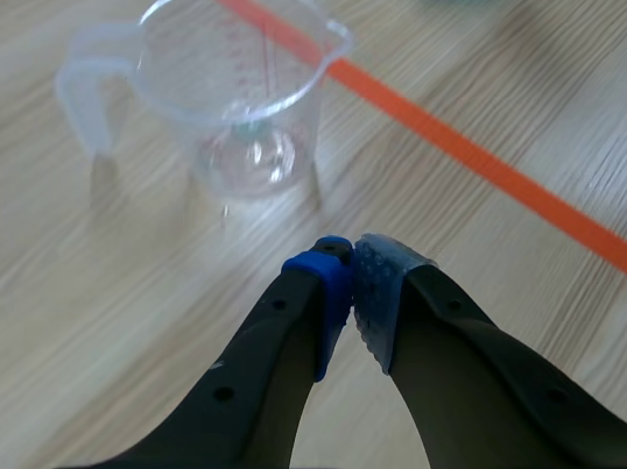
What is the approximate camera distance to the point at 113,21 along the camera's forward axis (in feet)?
1.11

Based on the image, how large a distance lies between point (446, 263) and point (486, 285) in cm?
2.4

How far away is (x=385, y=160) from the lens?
0.28 metres

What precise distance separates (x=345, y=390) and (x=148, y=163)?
17.6 centimetres

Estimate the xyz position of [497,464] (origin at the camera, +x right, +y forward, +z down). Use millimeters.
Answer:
(28, 70, 36)

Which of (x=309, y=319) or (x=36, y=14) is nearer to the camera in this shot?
(x=309, y=319)

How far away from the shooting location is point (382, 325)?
10.9 cm

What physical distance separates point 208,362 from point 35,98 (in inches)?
8.49

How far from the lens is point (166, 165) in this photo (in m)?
0.28

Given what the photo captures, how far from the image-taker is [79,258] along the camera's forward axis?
0.25 m

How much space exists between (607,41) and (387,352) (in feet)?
1.18

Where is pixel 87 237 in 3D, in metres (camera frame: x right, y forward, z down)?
(-0.126, 0.255, 0.002)

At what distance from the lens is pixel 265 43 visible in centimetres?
27.9

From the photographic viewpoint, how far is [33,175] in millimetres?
274

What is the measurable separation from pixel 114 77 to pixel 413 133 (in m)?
0.20

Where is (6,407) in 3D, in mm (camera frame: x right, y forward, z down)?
(-144, 214, 82)

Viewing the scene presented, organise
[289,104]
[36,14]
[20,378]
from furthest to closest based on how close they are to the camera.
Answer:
[36,14] > [20,378] > [289,104]

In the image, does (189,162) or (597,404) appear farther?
(189,162)

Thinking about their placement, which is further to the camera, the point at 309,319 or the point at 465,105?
the point at 465,105

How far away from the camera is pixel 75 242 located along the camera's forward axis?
0.25m

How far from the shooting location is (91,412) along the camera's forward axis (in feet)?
0.70

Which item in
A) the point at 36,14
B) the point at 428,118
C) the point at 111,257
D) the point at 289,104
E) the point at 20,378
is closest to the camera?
the point at 289,104

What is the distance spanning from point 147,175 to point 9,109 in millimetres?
109
